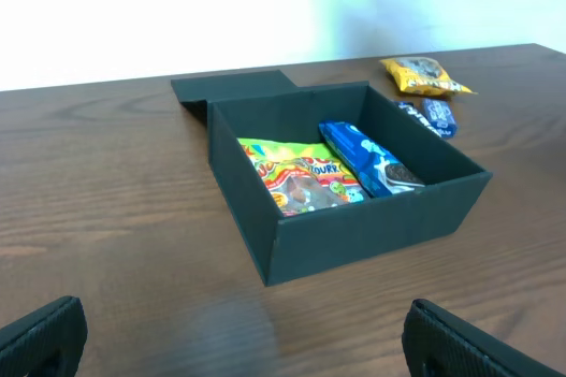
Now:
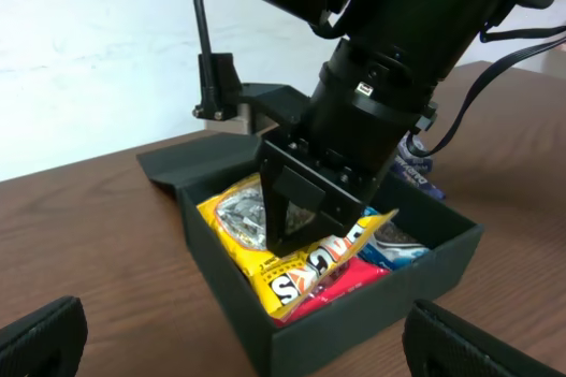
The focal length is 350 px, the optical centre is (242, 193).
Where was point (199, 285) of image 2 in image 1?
[212, 199]
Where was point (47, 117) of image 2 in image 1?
[87, 31]
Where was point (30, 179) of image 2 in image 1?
[65, 89]
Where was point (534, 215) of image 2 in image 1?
[547, 191]
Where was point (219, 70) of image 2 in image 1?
moved
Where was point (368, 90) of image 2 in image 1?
moved
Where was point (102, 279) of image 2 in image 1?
[124, 181]
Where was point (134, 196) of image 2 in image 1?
[161, 117]
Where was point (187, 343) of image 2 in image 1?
[195, 242]
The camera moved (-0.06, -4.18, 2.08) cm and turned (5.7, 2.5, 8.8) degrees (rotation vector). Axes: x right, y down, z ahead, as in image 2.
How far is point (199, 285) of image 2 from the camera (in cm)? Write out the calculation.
Match in image 1: (212, 199)
Lens distortion: small
Corrected for the turn = (212, 199) rotated by (-5.7, -2.5, -8.8) degrees = (200, 240)
Disparity in y = 240 - 285 = -45 px
Pixels from centre = 240 - 193 = 47 px
Depth = (focal length × move down - pixels from centre × move ahead) / disparity = (350 × (-4.18) - 47 × 2.08) / (-45) = (-1463 - 97.76) / (-45) = -1560.76 / (-45) = 34.7 cm
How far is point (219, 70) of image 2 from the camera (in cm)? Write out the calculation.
Match in image 1: it moved, so can't triangulate
Estimated depth ≈ 21.4 cm
